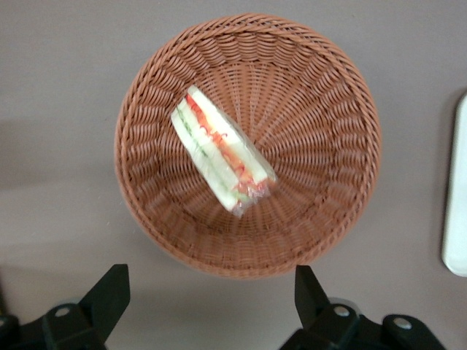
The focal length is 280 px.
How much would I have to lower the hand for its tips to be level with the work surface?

The tips are 21.4 centimeters up.

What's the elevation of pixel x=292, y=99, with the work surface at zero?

Its height is 1.5 centimeters.

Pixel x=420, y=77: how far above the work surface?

Its height is 0.0 centimeters.

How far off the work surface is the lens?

The camera is at 36.0 centimeters.

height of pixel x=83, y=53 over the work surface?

Its height is 0.0 centimeters.

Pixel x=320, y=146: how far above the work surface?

It's 1.5 centimeters up.

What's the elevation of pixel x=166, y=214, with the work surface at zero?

Its height is 2.9 centimeters.

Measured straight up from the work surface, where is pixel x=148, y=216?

It's 4.8 centimeters up.

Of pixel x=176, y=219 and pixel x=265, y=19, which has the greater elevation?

It's pixel x=265, y=19.

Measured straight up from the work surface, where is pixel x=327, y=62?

It's 5.3 centimeters up.

